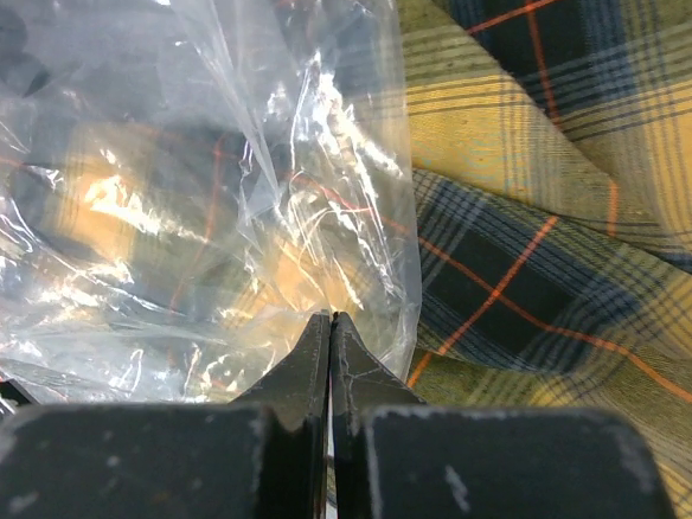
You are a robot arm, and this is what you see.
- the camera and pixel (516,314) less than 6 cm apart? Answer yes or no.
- no
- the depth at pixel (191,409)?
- 3.3 cm
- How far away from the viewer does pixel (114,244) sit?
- 25.7 cm
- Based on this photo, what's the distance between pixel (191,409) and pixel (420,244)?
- 14.7 cm
